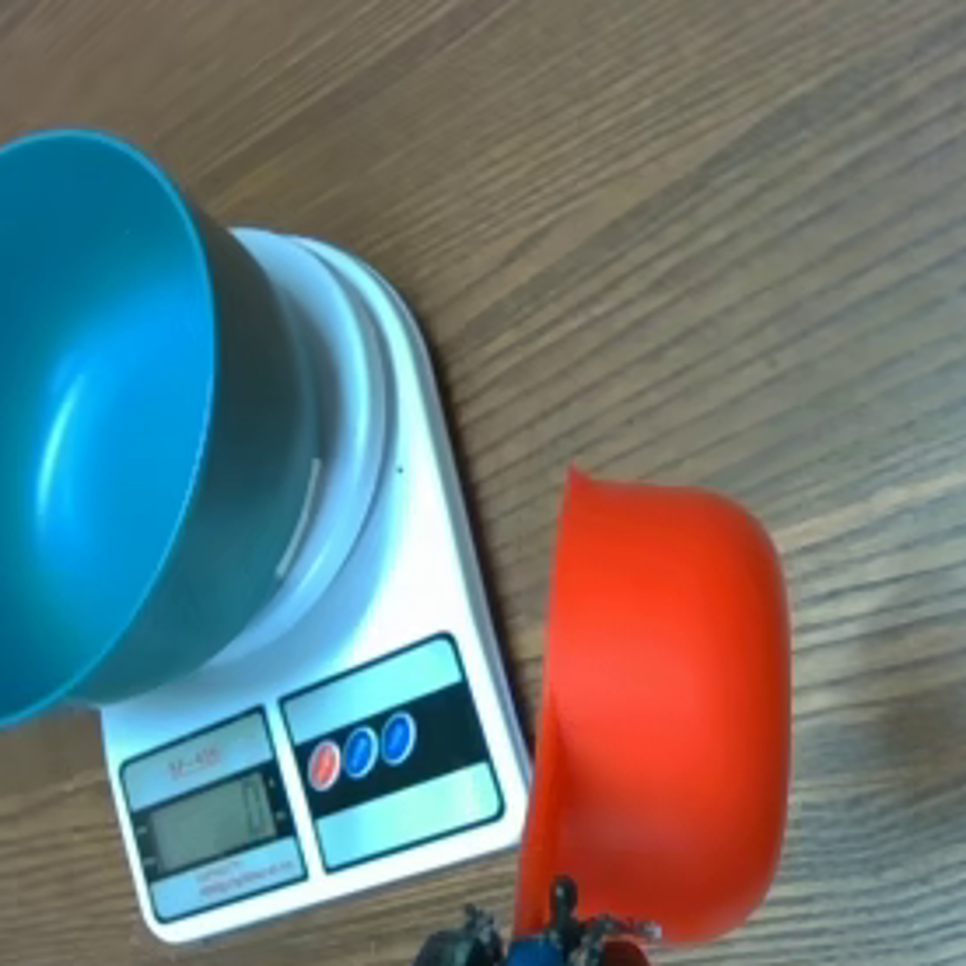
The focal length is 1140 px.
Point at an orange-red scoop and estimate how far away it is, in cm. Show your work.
Pixel: (659, 775)
Endpoints: (643, 918), (691, 490)
Size in pixels = sqrt((691 - 643)**2 + (918 - 490)**2) = 431 px
Real size ~ 5.3 cm
Depth = focal length * real size / size in pixels = 1140 * 5.3 / 431 = 14.0 cm
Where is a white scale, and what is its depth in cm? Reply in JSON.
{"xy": [316, 764], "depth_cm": 34.5}
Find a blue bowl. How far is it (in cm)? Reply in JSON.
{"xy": [68, 442], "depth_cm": 38.4}
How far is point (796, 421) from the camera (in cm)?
30.8
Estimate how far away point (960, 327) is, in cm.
29.0
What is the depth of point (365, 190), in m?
0.396
